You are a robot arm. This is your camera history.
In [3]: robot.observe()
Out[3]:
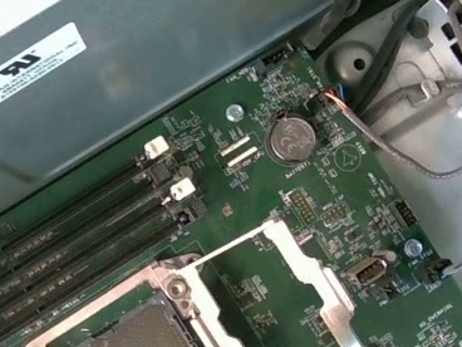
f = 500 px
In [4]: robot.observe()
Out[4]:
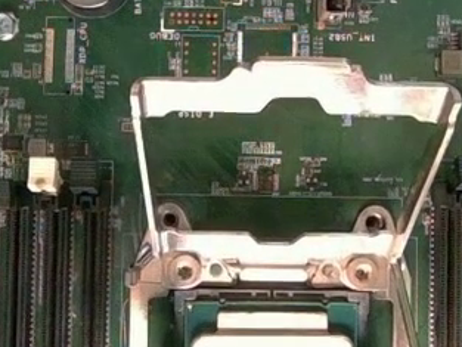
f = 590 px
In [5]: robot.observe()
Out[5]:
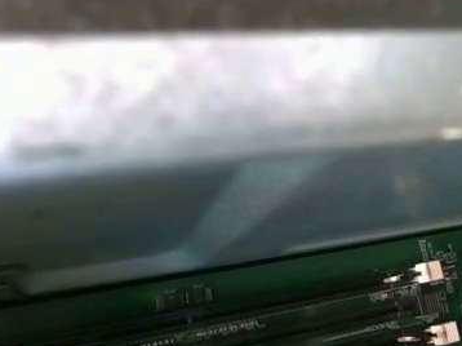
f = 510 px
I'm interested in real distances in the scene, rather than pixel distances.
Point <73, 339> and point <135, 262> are 3 centimetres apart.
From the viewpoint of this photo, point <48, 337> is 15 centimetres away.
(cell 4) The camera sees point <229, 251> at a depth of 15 centimetres.
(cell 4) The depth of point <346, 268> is 15 centimetres.
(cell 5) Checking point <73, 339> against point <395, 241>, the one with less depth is point <73, 339>.
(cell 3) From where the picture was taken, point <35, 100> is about 13 centimetres away.
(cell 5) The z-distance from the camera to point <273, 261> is 17 centimetres.
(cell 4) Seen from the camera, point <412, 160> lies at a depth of 16 centimetres.
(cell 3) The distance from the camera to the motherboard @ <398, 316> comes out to 23 centimetres.
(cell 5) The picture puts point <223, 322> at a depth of 16 centimetres.
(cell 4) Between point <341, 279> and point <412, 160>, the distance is 4 centimetres.
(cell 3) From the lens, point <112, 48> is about 13 centimetres away.
